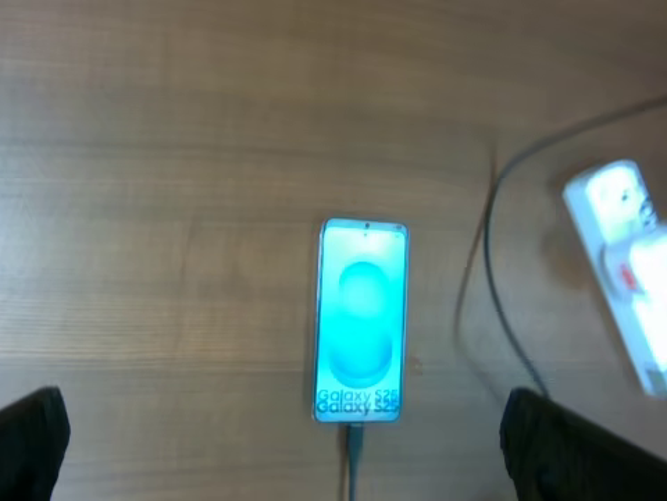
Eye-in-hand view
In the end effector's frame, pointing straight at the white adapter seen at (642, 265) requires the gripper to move down.
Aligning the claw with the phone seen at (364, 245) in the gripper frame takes 5.7 centimetres right and 7.5 centimetres down.
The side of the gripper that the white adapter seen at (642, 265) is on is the right.
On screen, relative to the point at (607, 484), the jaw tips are higher.
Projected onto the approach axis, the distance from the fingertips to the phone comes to 24.0 centimetres.
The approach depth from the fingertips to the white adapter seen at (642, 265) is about 23.6 centimetres.
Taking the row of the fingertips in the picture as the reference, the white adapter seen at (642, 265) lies above it.
